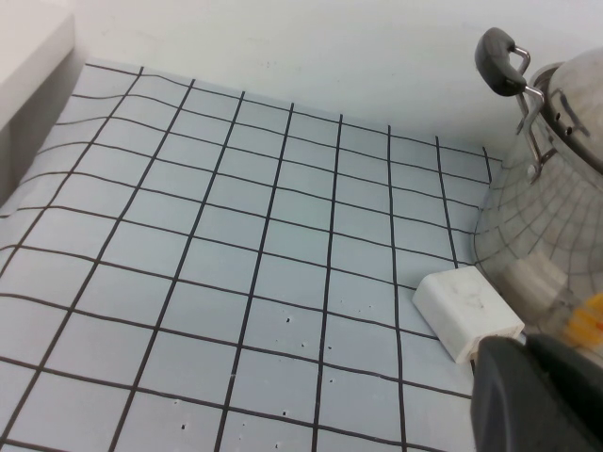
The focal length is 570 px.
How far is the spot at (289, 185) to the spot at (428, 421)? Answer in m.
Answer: 0.230
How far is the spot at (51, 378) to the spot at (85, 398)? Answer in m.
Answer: 0.023
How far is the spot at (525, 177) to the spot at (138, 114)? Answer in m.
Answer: 0.337
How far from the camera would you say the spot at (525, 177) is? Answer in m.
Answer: 0.406
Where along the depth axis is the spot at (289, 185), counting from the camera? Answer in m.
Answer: 0.492
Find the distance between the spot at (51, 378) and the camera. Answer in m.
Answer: 0.316
